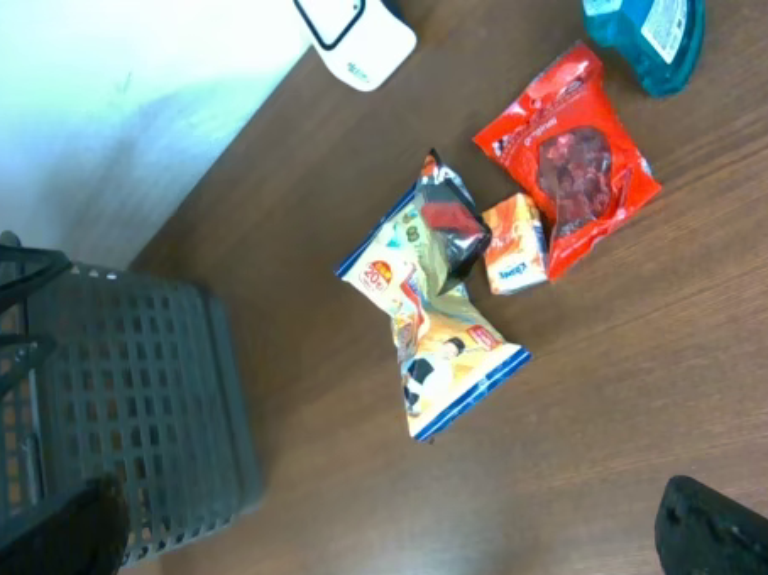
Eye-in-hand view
the red snack packet in-plane TCP correction: right: 12.7 cm, up: 0.9 cm
forward reach from fingertips to the red snack packet: 36.6 cm
